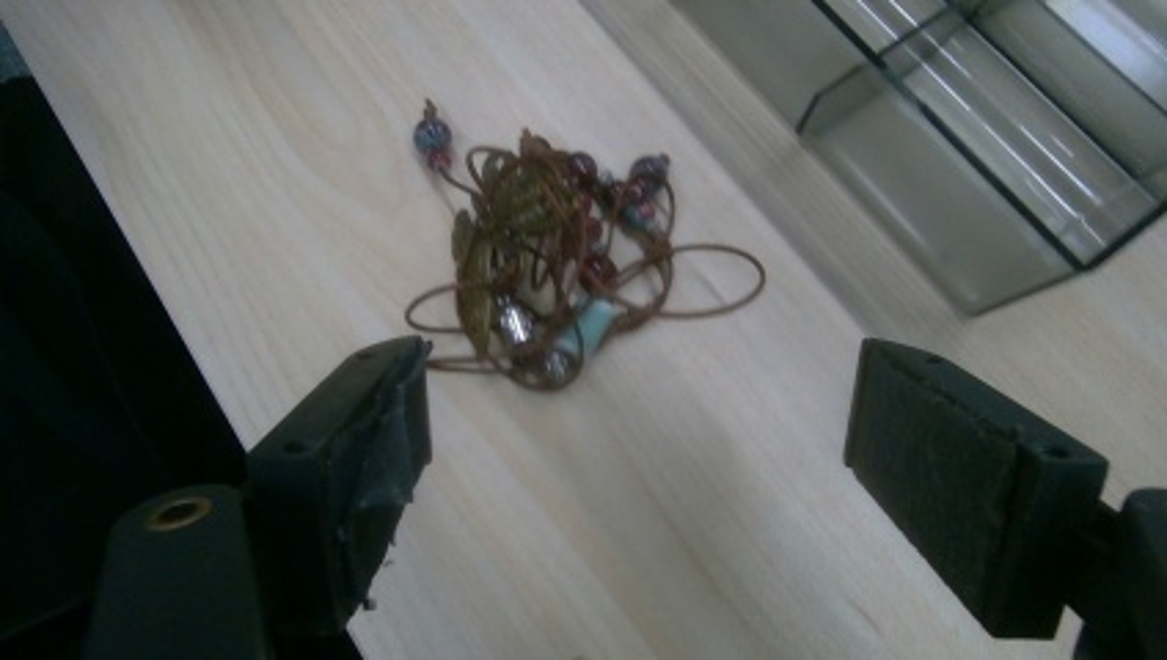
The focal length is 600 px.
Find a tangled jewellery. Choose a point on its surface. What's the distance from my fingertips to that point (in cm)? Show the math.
Where the fingertips would meet: pixel (629, 364), depth: about 11.2 cm
Tangled jewellery: pixel (557, 215), depth: about 13.9 cm
Ahead = object depth - fingertip depth = 13.9 - 11.2 = 2.7 cm
Right of the fingertips: about -1.5 cm
Down from the fingertips: about -3.3 cm
Total distance = sqrt(ahead^2 + right^2 + down^2) = sqrt(2.7^2 + (-1.5)^2 + (-3.3)^2) = 4.5 cm
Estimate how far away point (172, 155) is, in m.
0.162
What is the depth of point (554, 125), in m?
0.163
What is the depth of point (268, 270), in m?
0.153
